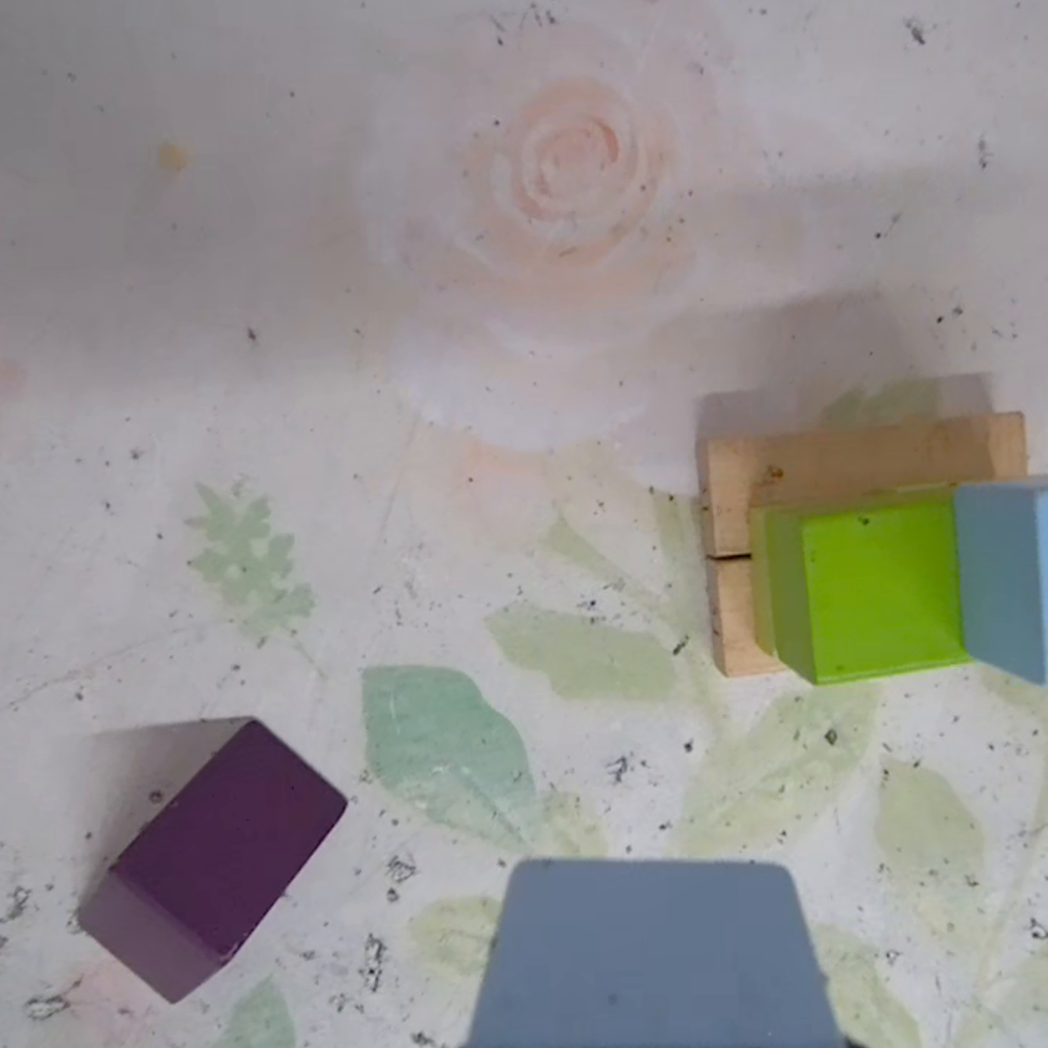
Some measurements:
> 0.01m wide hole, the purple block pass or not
No
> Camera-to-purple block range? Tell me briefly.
The purple block sits about 0.208m away.
